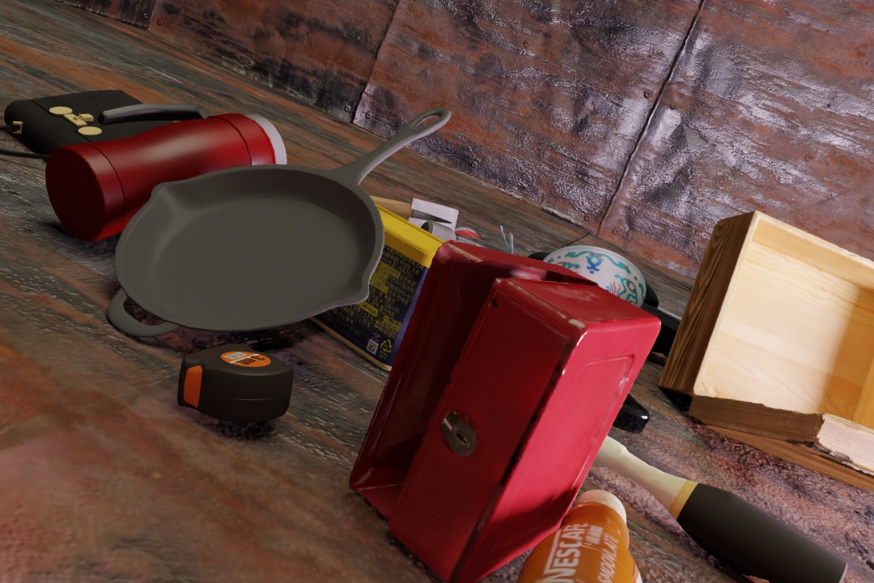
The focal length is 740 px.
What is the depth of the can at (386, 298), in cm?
64.0
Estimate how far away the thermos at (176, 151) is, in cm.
65.8
